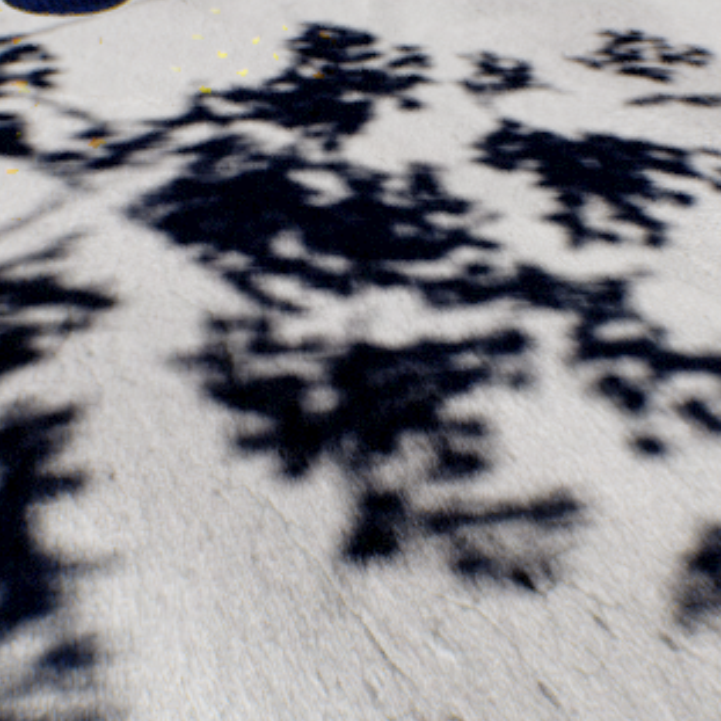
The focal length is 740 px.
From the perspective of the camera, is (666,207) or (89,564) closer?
(89,564)

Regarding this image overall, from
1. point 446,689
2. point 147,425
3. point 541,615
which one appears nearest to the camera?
point 446,689

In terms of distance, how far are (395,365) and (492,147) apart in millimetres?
2235

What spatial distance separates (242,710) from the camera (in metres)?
2.73

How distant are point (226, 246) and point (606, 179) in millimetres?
2670

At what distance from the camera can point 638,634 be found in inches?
118

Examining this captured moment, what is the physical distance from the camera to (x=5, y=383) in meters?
3.50

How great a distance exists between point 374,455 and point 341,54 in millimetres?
3938

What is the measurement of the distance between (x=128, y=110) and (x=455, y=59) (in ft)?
9.11

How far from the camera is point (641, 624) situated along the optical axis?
3030 millimetres

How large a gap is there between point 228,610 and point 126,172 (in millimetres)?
2878

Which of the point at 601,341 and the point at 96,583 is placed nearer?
the point at 96,583

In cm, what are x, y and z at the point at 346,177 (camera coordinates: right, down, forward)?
(-9, -123, 477)

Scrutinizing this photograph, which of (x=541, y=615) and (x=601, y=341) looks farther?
(x=601, y=341)

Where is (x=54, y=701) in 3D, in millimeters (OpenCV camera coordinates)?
(-1003, 1084, 2699)

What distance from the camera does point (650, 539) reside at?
128 inches

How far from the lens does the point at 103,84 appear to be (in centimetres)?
532

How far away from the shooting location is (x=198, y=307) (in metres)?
3.90

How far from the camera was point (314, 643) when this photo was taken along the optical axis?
9.46 feet

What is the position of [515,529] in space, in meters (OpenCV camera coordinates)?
(0.65, 0.67, 3.24)

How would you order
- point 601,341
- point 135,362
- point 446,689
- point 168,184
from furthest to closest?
point 168,184, point 601,341, point 135,362, point 446,689

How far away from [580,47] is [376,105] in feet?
7.68

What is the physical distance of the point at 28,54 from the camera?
554 centimetres
